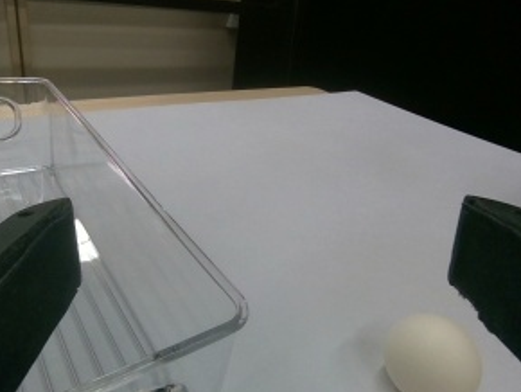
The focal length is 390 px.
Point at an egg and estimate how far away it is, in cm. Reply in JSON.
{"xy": [432, 358], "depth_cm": 16.9}
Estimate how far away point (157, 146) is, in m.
0.385
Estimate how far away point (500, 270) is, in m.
0.075
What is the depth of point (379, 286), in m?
0.253
